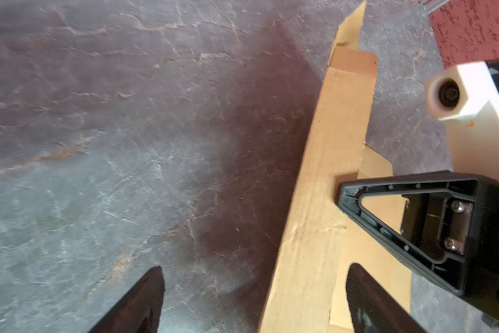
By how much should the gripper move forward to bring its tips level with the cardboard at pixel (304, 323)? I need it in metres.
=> The cardboard at pixel (304, 323) is 0.022 m ahead.
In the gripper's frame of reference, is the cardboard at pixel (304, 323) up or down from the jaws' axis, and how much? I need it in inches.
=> You'd move 2.8 in down.
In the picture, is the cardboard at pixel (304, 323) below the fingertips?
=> Yes.
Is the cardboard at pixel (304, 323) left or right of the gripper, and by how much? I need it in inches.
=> It's 1.3 in right.
